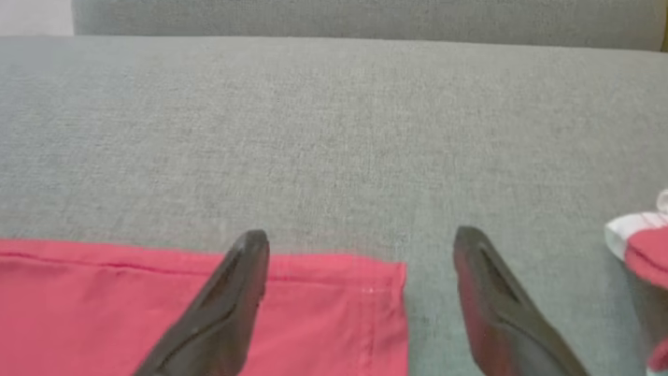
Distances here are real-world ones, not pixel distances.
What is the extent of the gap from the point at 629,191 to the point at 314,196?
0.450 feet

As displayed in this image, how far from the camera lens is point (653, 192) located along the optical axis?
7.63 inches

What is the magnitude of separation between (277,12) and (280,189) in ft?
0.798

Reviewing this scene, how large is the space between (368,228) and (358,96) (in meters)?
0.085

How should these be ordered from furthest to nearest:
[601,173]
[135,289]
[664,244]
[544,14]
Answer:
[544,14] > [601,173] > [135,289] > [664,244]

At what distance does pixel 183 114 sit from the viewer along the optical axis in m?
0.232

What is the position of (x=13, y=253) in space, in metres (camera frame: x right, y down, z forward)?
(-0.122, 0.025, 0.176)

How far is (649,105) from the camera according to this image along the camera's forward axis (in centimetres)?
23.5

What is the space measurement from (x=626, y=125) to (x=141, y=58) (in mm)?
269

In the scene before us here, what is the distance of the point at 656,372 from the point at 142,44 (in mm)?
308

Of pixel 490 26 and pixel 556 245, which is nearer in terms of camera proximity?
pixel 556 245

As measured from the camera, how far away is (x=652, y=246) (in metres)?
0.144

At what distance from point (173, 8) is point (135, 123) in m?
0.211

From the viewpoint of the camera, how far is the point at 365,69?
0.260 metres

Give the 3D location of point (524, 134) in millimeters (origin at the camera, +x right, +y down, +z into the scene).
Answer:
(92, -26, 218)

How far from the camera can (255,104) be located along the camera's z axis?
23.6cm

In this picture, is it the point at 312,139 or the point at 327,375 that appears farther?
the point at 312,139

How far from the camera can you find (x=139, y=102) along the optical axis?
0.789 feet

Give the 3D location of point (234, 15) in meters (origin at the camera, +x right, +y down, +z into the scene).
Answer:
(-0.083, -0.144, 0.393)

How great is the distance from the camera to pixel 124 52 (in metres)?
0.285

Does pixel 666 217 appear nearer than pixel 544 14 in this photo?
Yes

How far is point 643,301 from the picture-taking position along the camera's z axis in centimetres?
16.1

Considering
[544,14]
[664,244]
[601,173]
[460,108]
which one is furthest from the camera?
[544,14]
